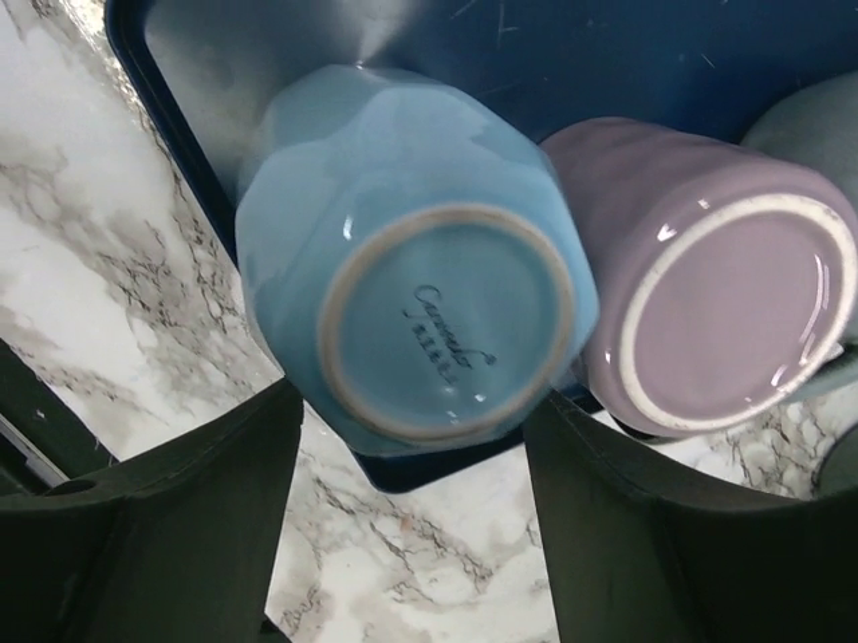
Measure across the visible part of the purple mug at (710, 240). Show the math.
True span ≈ 8.5 cm
Endpoints: (690, 135), (746, 419)
Apparent span = √((746 - 690)² + (419 - 135)²) = 289 px
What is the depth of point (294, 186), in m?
0.089
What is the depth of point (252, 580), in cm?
11.0
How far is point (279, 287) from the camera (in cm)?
8.7
